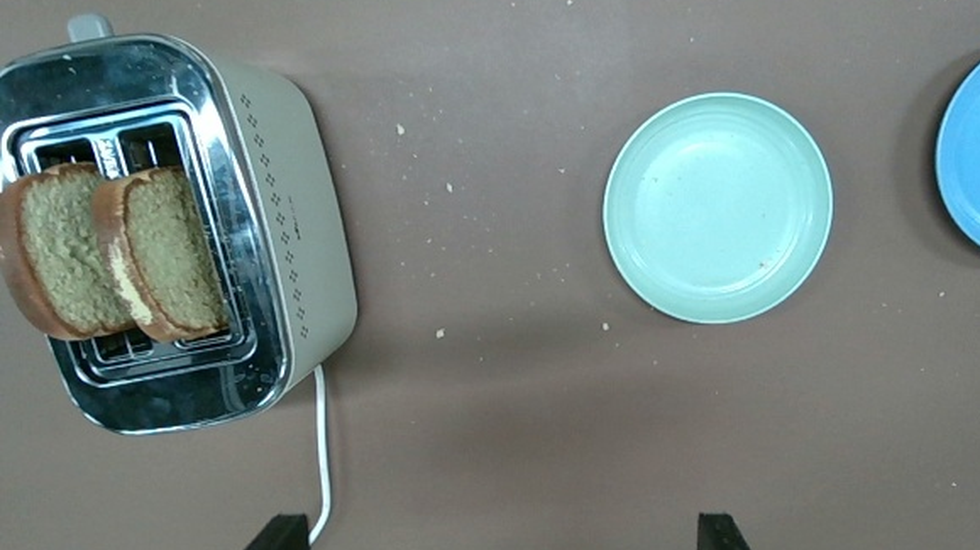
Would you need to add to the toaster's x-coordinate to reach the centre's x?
yes

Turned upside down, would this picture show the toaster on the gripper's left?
no

